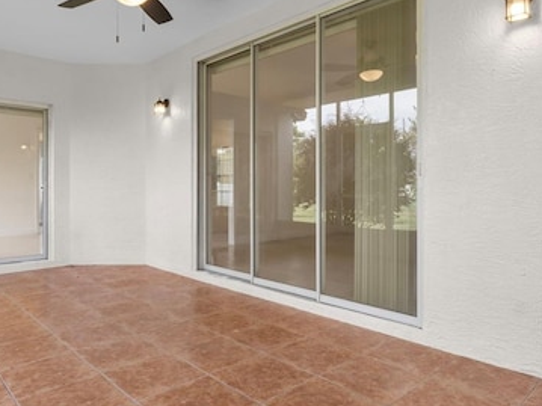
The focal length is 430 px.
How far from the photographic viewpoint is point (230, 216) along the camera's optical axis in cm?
508

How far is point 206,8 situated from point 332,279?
2.97 m

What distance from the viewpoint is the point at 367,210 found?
11.8ft

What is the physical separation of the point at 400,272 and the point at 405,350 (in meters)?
0.59

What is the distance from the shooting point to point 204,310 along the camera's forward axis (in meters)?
4.03

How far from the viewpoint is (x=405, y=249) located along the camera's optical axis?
3.36m

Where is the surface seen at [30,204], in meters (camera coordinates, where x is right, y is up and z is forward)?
(-3.43, -0.01, 5.98)

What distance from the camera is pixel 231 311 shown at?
4.00 m

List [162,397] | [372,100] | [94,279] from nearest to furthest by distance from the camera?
[162,397] < [372,100] < [94,279]

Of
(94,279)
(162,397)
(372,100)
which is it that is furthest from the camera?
(94,279)

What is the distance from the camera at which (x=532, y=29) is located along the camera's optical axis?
2585 mm

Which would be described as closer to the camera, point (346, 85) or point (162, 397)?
point (162, 397)

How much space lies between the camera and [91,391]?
2474 millimetres

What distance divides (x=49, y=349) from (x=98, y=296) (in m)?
1.40

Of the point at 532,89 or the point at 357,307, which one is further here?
the point at 357,307

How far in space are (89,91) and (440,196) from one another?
5.13 m

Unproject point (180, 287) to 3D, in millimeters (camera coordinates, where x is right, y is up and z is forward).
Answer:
(-1035, -945, 4873)

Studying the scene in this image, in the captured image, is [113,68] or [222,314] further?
[113,68]

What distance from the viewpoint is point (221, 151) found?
5.12m

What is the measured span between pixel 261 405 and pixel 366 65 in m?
2.66

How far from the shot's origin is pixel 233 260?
504cm

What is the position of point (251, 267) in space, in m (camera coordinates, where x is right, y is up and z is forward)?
(-0.22, -0.70, 4.71)

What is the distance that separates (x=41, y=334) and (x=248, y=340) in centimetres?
163
